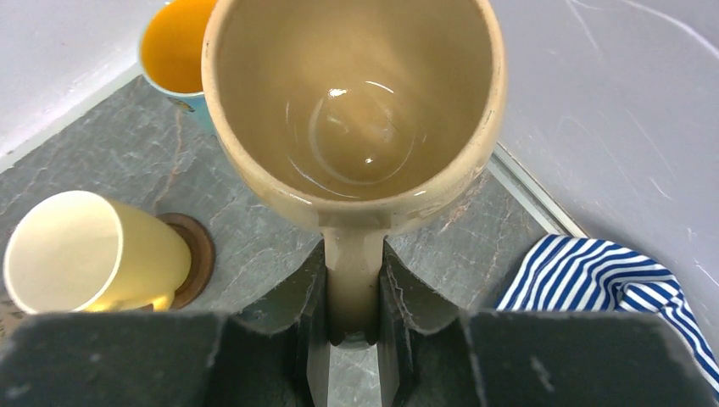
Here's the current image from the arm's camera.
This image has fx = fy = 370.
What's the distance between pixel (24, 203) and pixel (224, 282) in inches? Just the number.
9.1
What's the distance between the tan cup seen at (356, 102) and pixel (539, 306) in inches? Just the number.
9.1
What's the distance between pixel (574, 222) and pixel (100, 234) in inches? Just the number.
15.6
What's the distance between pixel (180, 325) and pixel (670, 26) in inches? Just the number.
9.2
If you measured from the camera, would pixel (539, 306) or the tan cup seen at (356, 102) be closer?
tan cup seen at (356, 102)
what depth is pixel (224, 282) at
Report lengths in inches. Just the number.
12.9
